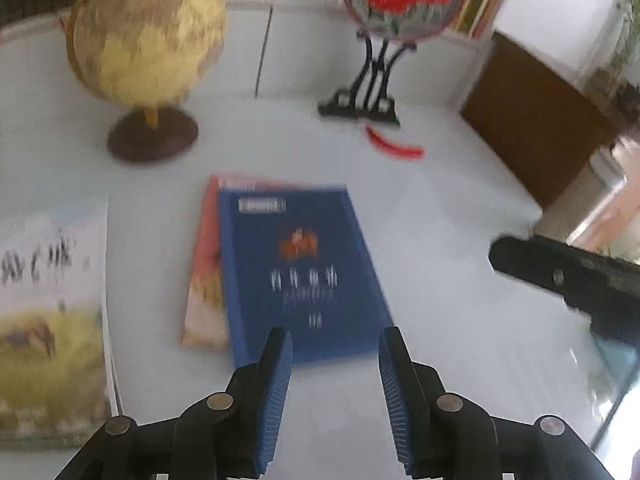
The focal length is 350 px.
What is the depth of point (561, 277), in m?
0.111
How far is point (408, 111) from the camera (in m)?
0.683
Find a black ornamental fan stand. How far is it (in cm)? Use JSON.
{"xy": [378, 110], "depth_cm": 60.3}
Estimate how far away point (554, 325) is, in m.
0.418
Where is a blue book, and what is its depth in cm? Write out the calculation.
Position in the image: (296, 267)
Endpoints: (223, 279), (372, 265)
Size in pixels = √((372 - 223)² + (279 - 265)²) = 150 px
True size ≈ 16.2 cm
Distance from the camera = focal length · true size / size in pixels = 350 · 16.2 / 150 = 37.8 cm
